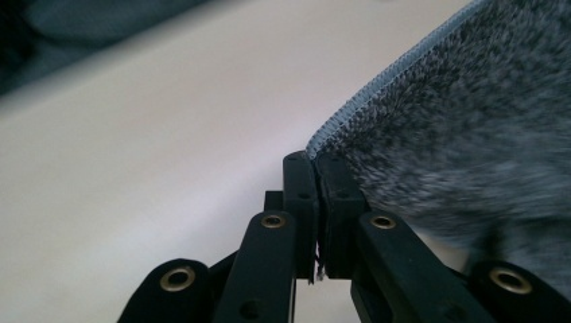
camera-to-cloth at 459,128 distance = 18.8 centimeters
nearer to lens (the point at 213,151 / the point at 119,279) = the point at 119,279
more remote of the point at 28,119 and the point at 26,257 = the point at 28,119
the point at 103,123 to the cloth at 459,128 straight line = 31.3 centimeters
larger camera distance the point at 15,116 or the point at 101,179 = the point at 15,116
